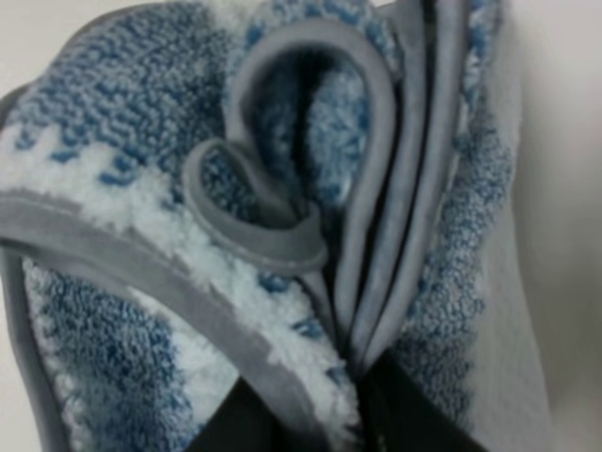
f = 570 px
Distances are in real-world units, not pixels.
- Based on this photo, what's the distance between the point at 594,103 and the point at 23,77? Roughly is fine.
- 9 in
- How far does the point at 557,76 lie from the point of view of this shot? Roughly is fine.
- 9 in
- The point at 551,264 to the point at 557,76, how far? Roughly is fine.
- 3 in
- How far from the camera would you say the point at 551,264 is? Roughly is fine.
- 9 in
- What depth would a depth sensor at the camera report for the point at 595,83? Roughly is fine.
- 9 in
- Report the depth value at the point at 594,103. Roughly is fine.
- 9 in
